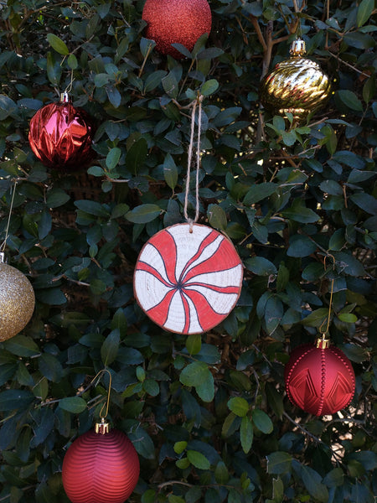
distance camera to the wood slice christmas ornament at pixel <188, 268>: 543 mm
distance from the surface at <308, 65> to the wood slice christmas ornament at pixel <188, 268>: 211 mm
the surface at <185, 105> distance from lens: 598 mm
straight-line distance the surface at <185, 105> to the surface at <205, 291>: 186 mm
